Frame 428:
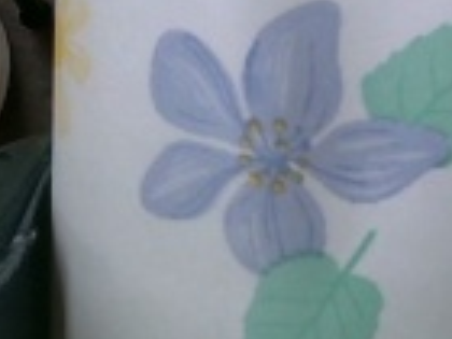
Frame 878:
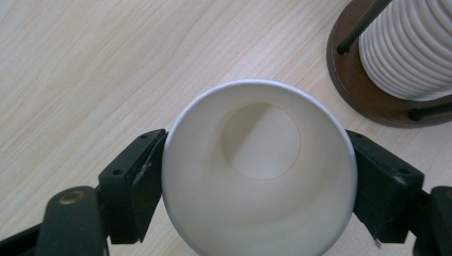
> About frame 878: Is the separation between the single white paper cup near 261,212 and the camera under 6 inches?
Yes.
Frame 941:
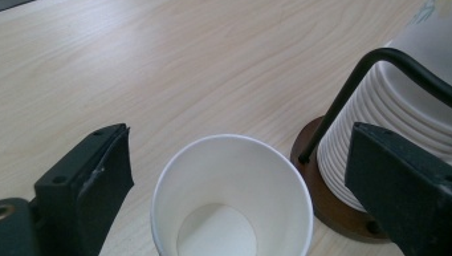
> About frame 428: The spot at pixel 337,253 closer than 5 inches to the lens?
Yes.
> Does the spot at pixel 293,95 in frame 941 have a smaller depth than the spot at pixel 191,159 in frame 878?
No.
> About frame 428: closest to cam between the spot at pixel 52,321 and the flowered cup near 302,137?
The flowered cup near 302,137.
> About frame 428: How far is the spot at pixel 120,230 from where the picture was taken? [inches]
2.4 inches.
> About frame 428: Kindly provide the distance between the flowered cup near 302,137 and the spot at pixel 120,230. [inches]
0.7 inches.
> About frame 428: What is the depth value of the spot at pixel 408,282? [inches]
2.2 inches.
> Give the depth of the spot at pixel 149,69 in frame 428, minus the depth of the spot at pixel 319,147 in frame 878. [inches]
-1.5 inches.
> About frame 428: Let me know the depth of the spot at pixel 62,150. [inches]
2.6 inches.
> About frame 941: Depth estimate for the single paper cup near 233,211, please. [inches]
8.2 inches.
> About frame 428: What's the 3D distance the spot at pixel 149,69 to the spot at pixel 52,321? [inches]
1.3 inches.
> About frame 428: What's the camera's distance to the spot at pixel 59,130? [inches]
2.7 inches.
